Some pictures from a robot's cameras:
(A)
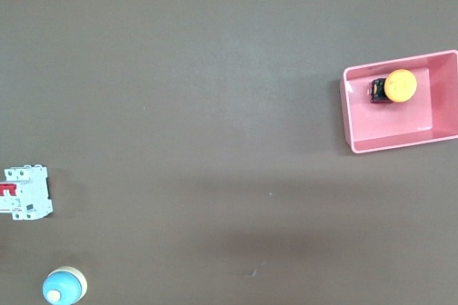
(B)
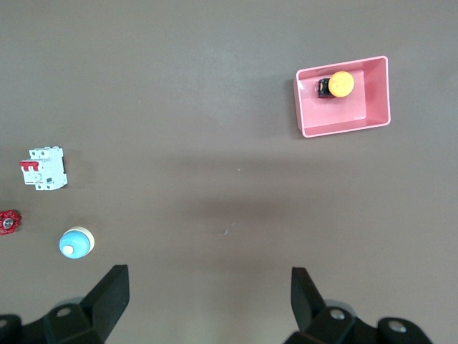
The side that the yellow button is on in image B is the right.
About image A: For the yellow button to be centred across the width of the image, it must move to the left.
